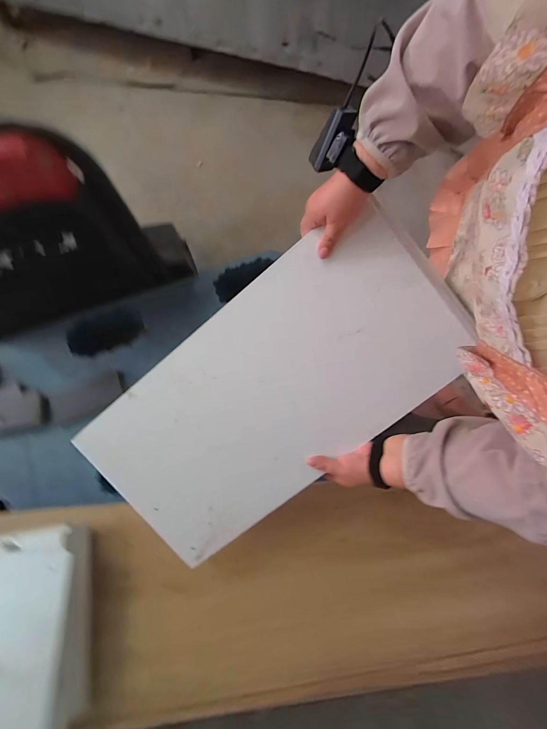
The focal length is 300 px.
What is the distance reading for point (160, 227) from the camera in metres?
0.90

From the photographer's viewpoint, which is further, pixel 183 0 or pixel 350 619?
pixel 183 0

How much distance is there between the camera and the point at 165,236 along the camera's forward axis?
0.90m

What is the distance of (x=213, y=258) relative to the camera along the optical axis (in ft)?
3.71

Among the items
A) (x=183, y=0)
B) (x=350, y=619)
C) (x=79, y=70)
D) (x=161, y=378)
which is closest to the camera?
(x=161, y=378)

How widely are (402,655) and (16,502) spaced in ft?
3.12

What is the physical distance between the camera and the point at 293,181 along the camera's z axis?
4.062 ft

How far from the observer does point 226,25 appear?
112.5 centimetres

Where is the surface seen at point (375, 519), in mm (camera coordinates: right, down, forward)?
(221, 337, 657)

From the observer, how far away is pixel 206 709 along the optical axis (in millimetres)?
561

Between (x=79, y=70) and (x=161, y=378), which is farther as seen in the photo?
(x=79, y=70)

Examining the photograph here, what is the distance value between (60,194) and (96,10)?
3.806ft

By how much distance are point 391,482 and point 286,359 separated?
0.762 ft

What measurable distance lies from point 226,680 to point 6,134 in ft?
3.44

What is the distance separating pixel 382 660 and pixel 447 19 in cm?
93.1

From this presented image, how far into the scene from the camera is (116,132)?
1.24m

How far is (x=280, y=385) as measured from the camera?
48.0 cm

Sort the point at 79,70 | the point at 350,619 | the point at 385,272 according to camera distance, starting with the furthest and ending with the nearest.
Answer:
1. the point at 79,70
2. the point at 350,619
3. the point at 385,272

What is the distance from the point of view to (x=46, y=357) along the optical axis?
2.893 ft

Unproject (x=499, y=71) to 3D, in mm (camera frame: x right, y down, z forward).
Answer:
(133, -173, 179)

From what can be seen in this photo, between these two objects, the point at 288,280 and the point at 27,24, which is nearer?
the point at 288,280

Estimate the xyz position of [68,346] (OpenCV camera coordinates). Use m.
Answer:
(-0.606, -0.053, 0.896)

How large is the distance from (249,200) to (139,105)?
25.10 inches
